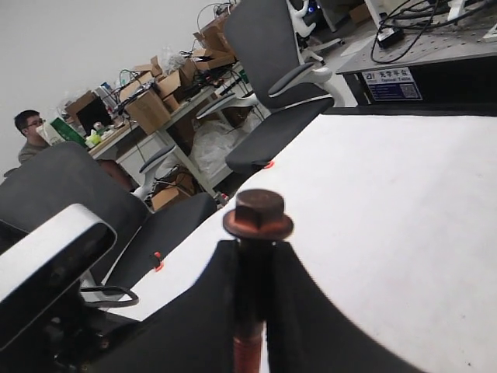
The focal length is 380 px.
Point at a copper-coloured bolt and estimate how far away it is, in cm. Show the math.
Location: (258, 217)
Opposite edges: (228, 212), (288, 216)
Span in pixels = sqrt((288 - 228)**2 + (216 - 212)**2) = 60 px
Real span ~ 1.6 cm
Depth = focal length * real span / span in pixels = 380 * 1.6 / 60 = 10.1 cm
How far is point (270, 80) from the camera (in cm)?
179.7
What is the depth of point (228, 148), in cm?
269.4
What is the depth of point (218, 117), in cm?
288.1
